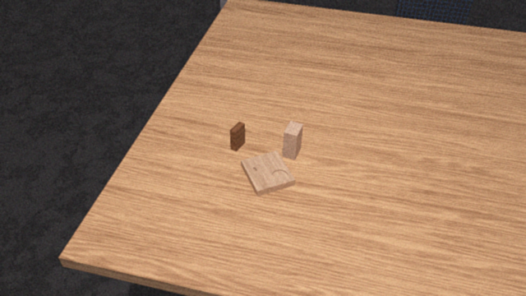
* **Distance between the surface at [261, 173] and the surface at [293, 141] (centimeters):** 9.0 cm
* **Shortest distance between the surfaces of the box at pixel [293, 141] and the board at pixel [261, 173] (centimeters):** 0.9 cm
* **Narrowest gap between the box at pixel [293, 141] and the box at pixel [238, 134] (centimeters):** 8.6 cm
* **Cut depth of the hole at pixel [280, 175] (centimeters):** 0.3 cm
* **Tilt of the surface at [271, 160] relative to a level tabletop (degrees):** 0 deg
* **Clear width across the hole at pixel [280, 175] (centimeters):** 3.1 cm
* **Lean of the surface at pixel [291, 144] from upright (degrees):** 0 deg
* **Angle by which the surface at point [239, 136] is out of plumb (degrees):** 0 deg
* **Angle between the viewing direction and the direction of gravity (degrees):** 47 deg
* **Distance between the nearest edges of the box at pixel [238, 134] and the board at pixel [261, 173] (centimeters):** 4.1 cm
